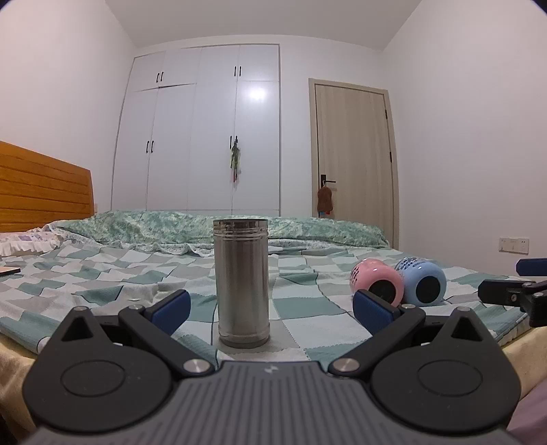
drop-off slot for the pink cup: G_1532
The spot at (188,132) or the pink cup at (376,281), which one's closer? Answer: pink cup at (376,281)
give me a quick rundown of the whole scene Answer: A bedroom seen from low over a bed with a green and white patterned sheet, with a silver cylinder standing in the middle and a pink and a blue cup-like object lying behind it to the right. A wooden headboard is on the left, with a tall white wardrobe and a wooden door at the back. Black gripper parts show along the bottom.
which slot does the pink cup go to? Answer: G_1532
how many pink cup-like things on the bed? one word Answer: One
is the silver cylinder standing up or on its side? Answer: Standing upright
